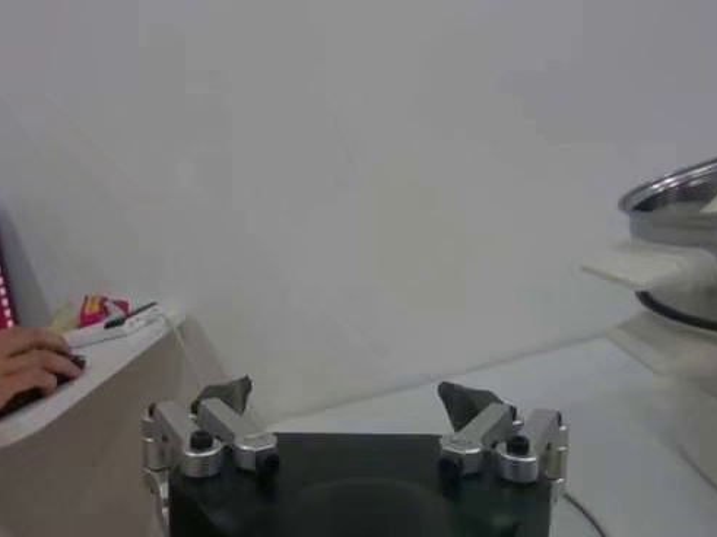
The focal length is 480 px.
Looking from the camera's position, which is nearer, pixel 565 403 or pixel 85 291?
pixel 565 403

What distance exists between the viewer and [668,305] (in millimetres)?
346

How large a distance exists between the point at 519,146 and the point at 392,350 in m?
0.320

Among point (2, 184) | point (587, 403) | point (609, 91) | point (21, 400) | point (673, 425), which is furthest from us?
point (2, 184)

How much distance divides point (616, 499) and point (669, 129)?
1.489 feet

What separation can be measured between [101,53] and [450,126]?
0.471 metres

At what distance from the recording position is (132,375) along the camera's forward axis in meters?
0.706

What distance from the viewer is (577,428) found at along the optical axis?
499 millimetres

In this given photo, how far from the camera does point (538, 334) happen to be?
0.675 metres

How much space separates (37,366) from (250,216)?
0.331 meters

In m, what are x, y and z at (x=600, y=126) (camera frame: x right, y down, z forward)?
(0.301, -0.177, 0.617)

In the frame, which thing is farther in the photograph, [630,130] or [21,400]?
[630,130]

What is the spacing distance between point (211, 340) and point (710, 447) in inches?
22.73

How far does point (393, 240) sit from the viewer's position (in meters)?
0.654

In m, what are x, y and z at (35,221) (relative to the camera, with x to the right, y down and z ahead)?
(-0.471, -0.069, 0.667)

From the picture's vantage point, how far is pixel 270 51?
609 millimetres

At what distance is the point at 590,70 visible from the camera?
0.603m

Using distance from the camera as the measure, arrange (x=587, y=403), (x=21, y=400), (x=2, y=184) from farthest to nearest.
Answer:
1. (x=2, y=184)
2. (x=587, y=403)
3. (x=21, y=400)

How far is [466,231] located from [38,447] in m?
0.750

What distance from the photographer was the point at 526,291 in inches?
26.10

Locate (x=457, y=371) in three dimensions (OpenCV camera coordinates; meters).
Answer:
(0.139, 0.145, 0.687)

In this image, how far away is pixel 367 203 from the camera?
0.645 metres

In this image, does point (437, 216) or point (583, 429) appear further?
point (437, 216)
